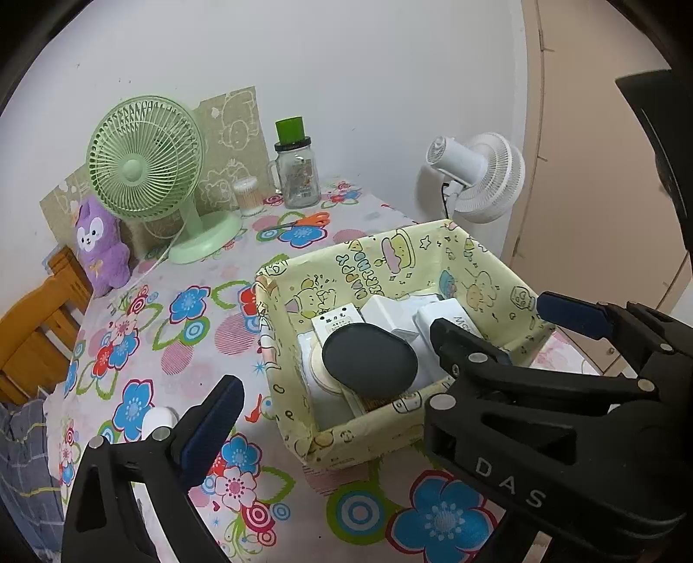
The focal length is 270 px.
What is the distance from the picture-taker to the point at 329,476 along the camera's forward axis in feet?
0.60

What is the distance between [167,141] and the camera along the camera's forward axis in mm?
255

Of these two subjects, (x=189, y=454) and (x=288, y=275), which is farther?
(x=288, y=275)

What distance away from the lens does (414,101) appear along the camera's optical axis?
22.99 inches

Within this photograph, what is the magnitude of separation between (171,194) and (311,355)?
331 mm

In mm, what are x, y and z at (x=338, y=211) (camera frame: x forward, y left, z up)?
(486, 22, 173)

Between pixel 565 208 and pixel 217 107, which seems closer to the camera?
pixel 217 107

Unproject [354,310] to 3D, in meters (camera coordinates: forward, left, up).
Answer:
(0.253, -0.004, -0.007)

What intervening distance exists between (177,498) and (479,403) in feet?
0.28

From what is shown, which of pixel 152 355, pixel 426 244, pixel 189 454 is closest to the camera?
pixel 189 454

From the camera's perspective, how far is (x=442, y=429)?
0.07m

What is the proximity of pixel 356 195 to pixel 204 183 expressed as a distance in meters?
0.35

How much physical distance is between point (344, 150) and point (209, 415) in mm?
687

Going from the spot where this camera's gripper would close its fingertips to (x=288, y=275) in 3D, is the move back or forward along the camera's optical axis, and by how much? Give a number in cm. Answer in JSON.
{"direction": "forward", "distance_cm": 9.3}

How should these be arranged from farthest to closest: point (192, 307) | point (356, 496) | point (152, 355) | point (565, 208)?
point (565, 208), point (192, 307), point (152, 355), point (356, 496)

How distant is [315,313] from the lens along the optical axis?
258mm

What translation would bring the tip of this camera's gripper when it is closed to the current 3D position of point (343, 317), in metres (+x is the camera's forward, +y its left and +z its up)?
(0.118, 0.005, 0.021)

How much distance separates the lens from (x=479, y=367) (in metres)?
0.08

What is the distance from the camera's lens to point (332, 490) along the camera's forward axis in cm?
17.3

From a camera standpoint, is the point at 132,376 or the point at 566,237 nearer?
the point at 132,376

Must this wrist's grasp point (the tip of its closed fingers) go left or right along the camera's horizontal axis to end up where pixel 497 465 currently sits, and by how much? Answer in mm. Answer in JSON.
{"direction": "right", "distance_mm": 37}

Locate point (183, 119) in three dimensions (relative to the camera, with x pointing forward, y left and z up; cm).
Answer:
(25.2, 23.2, 25.8)

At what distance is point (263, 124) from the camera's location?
1.571 ft

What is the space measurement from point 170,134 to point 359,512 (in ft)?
1.57

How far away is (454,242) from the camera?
242 mm

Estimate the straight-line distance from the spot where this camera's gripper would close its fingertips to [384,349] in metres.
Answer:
0.07

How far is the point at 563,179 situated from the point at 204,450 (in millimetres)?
1243
